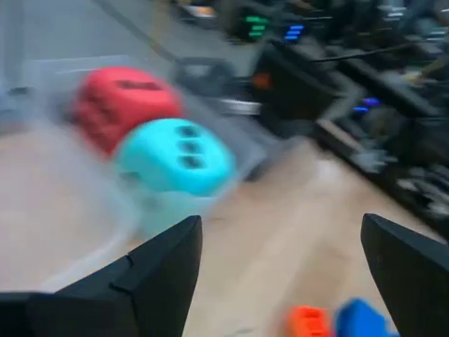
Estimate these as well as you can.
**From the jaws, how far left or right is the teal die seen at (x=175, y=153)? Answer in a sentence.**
The sideways correction needed to align the end effector with the teal die seen at (x=175, y=153) is 7.4 cm to the left.

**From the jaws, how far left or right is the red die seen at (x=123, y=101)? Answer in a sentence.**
The sideways correction needed to align the end effector with the red die seen at (x=123, y=101) is 12.8 cm to the left.

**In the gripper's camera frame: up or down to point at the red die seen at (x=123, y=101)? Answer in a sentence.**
To aim directly at the red die seen at (x=123, y=101), the end effector must shift, in its own camera frame, up.

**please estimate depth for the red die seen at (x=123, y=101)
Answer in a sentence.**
The red die seen at (x=123, y=101) has a depth from the camera of 27.6 cm.

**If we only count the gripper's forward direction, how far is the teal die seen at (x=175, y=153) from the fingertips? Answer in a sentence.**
Along the gripper's pointing direction, the teal die seen at (x=175, y=153) lies ahead of the fingertips by 14.4 cm.

